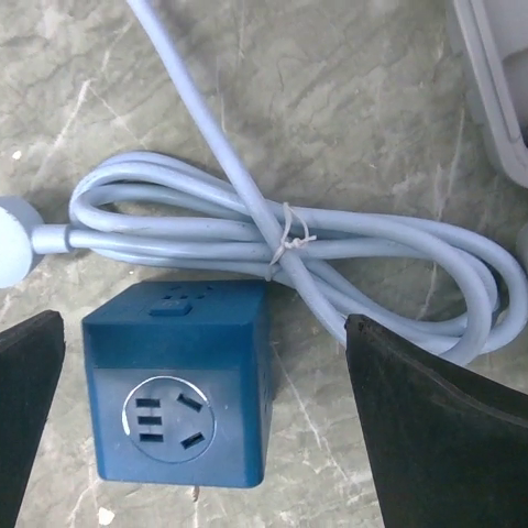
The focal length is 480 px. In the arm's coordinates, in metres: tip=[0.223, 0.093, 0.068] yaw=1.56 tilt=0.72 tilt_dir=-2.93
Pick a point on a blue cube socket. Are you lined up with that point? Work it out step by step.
Blue cube socket: at (178, 336)
Spot straight below the gripper: (204, 319)
Offset right in the image: about -0.008 m
Offset up in the image: about -0.005 m
Image right, in the arm's axes = (cos(yaw), sin(yaw)) = (cos(1.56), sin(1.56)) = (0.011, 1.000)
Image up, in the arm's axes = (-sin(yaw), cos(yaw)) = (-1.000, 0.011)
Move = offset right * image right + offset up * image up = -0.008 * (0.011, 1.000) + (-0.005) * (-1.000, 0.011) = (0.005, -0.008) m
Goal = tip + move = (0.223, 0.093) + (0.005, -0.008) = (0.228, 0.085) m
Distance to move = sqrt(0.005^2 + (-0.008)^2) = 0.009 m
Lined up (within 0.02 m)? 0.009 < 0.02, so yes
